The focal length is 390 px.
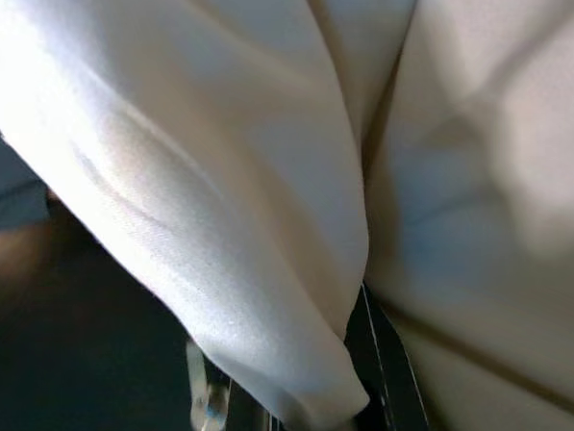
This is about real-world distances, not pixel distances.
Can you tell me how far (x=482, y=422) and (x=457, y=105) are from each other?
59mm

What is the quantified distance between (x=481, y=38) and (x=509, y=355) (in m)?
0.06

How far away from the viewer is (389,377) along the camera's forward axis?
0.222 feet

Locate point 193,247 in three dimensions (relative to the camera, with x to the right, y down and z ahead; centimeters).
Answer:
(-1.4, 0.5, 5.9)

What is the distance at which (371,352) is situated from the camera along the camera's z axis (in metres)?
0.07

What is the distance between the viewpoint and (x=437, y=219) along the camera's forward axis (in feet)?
0.27

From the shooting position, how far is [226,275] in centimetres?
5.9

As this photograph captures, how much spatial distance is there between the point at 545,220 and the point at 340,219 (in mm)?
35

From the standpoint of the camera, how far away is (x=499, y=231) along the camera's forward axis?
74mm

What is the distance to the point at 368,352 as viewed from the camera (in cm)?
7.1

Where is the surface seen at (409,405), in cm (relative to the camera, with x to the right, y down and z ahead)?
(2.0, 3.1, 6.4)

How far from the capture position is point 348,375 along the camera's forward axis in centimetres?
6.3

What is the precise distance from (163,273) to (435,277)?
55 millimetres

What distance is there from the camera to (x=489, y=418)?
0.243 ft

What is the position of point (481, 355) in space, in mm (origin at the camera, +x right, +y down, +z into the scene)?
(38, 27, 77)

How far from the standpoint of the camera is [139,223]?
6.0 cm

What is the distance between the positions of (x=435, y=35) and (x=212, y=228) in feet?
0.17
